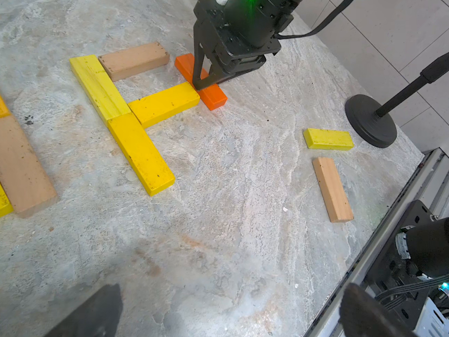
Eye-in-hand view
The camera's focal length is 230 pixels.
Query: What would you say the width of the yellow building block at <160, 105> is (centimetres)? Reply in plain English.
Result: Probably around 3.3 cm.
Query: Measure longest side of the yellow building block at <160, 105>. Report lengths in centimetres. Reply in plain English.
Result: Around 8.5 cm, longest side.
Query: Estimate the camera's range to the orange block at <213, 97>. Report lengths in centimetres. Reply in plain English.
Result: I'd say 32.2 cm.
